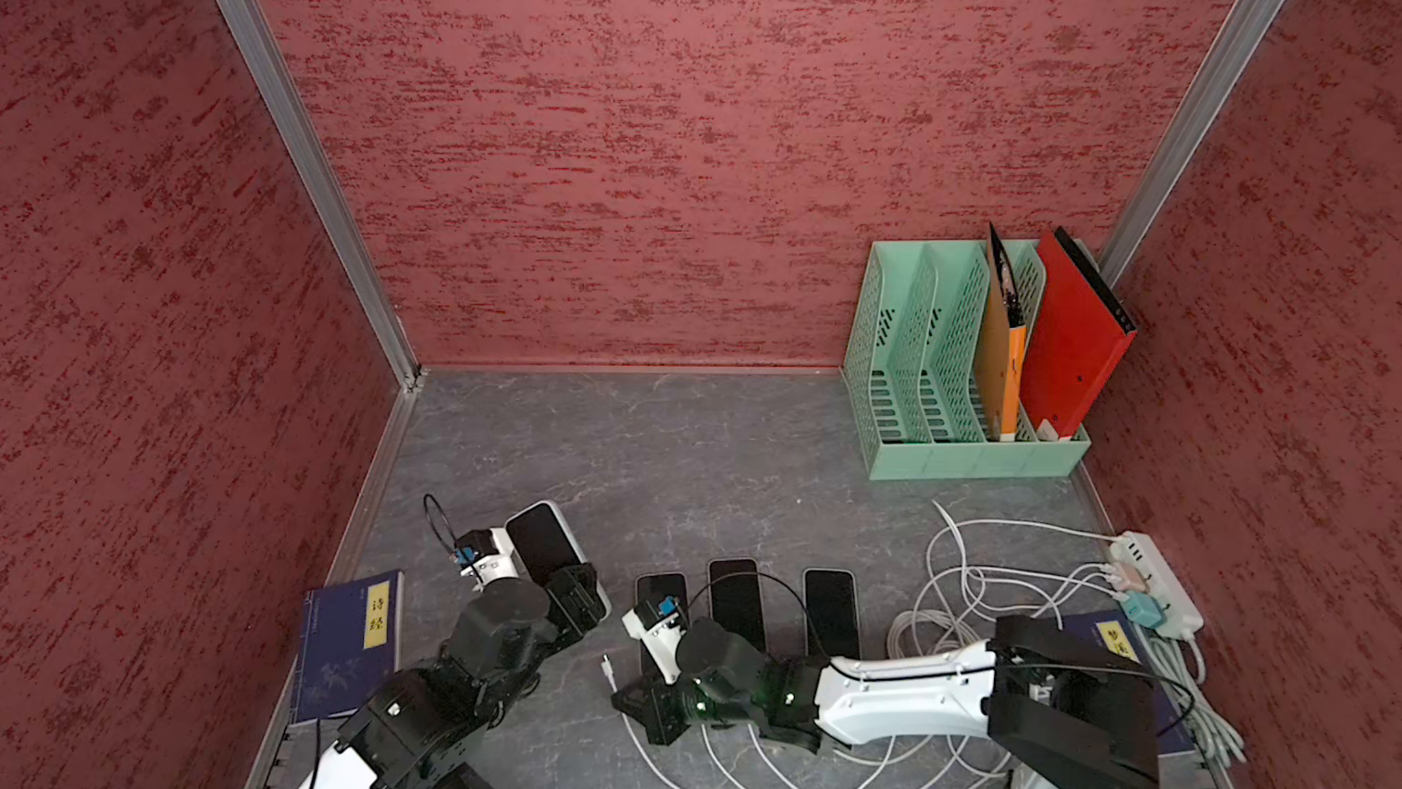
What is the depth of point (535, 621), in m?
0.54
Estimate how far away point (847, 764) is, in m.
0.81
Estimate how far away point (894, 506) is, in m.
1.06
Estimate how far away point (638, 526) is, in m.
1.03
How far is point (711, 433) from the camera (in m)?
1.15
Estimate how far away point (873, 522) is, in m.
1.04
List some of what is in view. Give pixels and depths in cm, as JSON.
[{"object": "phone in pink case", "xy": [734, 596], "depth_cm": 92.2}, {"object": "red folder", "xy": [1061, 377], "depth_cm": 95.0}, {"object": "orange folder", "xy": [1004, 366], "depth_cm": 91.6}, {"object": "green file organizer rack", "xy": [924, 395], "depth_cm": 118.6}]
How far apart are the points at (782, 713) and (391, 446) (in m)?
0.85
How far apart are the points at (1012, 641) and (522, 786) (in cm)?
60.2
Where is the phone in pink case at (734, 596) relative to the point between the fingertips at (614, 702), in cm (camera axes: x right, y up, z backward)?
14.7, 9.1, -13.6
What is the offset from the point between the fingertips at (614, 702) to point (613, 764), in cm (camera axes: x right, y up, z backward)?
-0.6, -8.7, -2.8
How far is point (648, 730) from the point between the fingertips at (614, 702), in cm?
9.3
